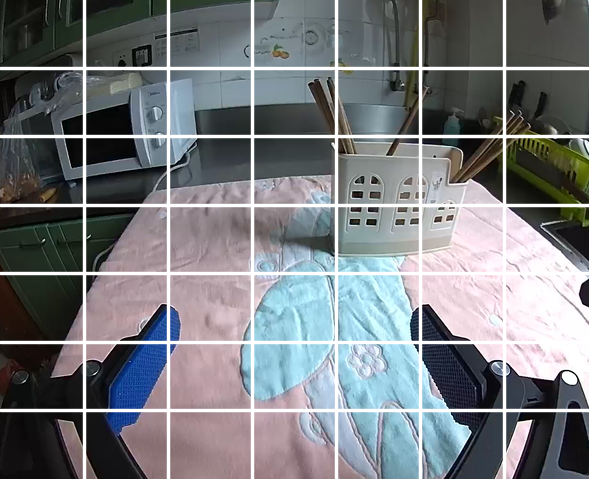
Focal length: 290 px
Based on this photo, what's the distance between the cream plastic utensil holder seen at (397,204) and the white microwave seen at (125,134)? 747 millimeters
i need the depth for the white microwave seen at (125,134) 682 millimeters
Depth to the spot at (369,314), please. 301 millimeters
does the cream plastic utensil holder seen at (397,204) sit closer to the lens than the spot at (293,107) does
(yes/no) Yes
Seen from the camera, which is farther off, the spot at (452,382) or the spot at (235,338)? The spot at (235,338)
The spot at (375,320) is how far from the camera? 295 millimeters
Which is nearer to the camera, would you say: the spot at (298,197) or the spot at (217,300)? The spot at (217,300)
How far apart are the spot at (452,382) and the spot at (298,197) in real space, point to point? 495 millimeters
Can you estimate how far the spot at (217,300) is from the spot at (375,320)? 179 millimeters
